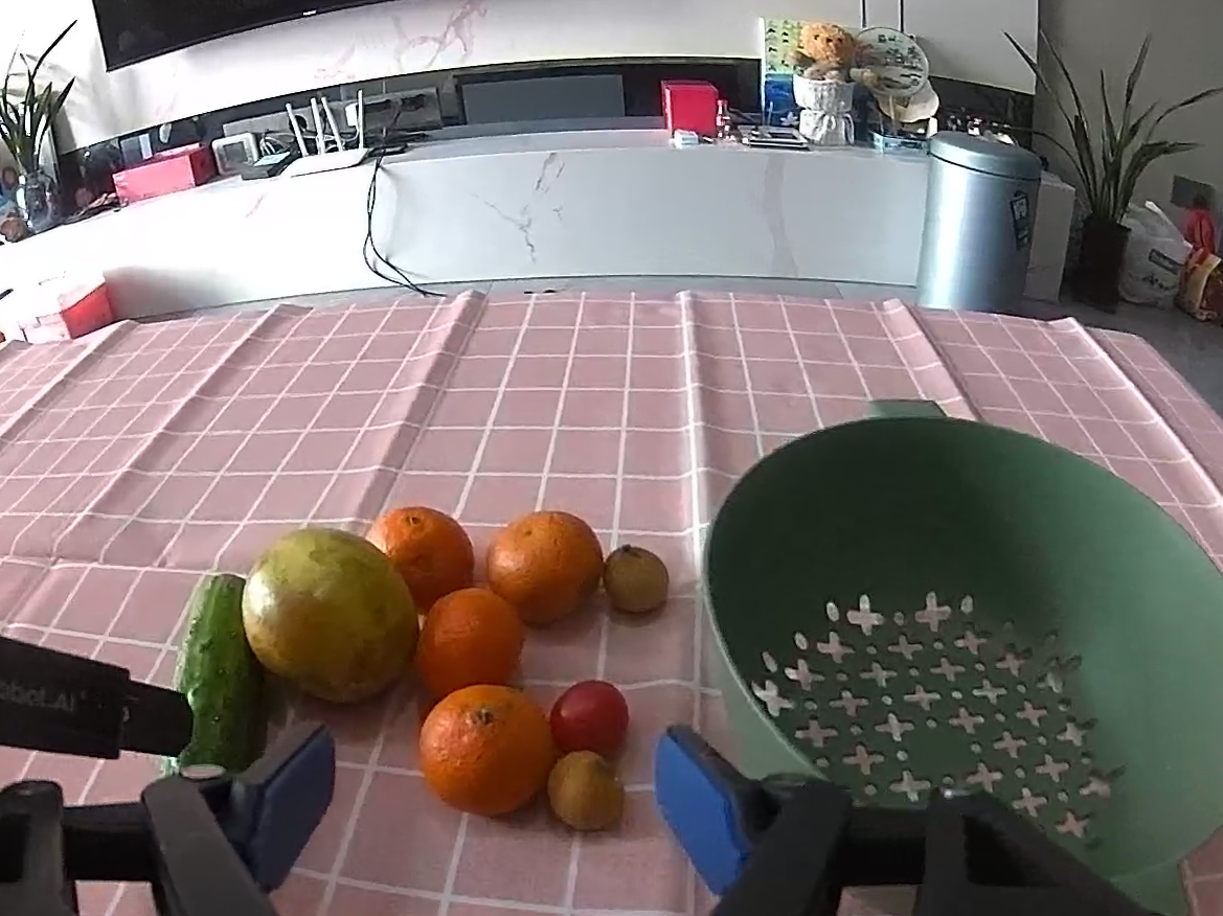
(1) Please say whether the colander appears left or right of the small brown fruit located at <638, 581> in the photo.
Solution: right
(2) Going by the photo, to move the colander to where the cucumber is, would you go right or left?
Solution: left
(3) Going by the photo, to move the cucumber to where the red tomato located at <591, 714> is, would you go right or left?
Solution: right
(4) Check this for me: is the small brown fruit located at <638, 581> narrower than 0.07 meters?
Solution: Yes
